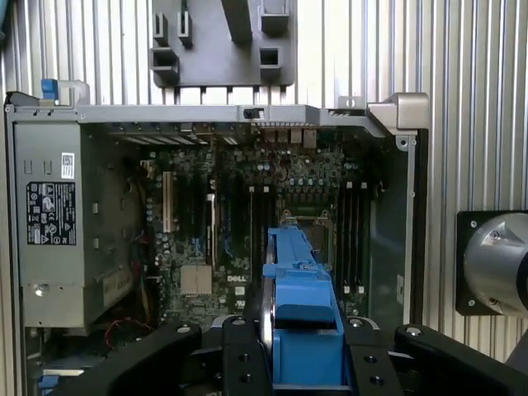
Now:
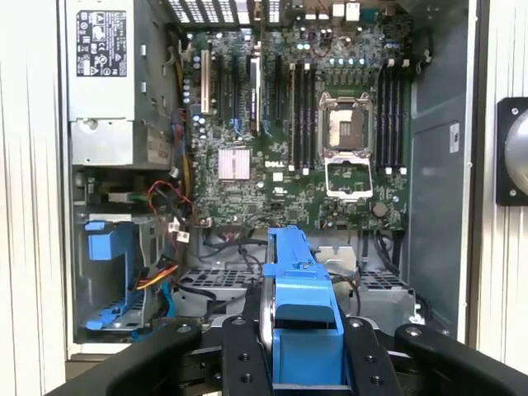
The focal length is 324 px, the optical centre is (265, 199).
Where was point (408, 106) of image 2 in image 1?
[368, 223]
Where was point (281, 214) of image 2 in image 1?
hidden
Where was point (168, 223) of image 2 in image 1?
hidden
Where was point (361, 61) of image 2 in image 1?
[321, 181]
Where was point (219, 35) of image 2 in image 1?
[181, 153]
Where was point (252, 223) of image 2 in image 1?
hidden
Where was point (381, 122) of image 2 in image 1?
[341, 239]
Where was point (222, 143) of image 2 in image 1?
[185, 258]
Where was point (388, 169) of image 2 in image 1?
[346, 288]
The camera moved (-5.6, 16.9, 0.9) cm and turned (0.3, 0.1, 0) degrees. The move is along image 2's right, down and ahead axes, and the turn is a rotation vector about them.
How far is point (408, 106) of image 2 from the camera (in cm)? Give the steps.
Match in image 1: (368, 223)
Lens distortion: small
Corrected for the turn = (368, 223) rotated by (-0.3, -0.1, 0) degrees = (367, 225)
Parallax in y = 225 - 106 = 119 px
Pixels from centre = 225 - 199 = 26 px
Depth = (focal length × move down - pixels from centre × move ahead) / parallax = (324 × 16.9 - 26 × 0.9) / 119 = (5475.6 - 23.4) / 119 = 5452.2 / 119 = 45.8 cm
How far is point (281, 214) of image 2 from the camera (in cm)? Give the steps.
Match in image 1: hidden, so can't triangulate
Estimated depth ≈ 46.8 cm
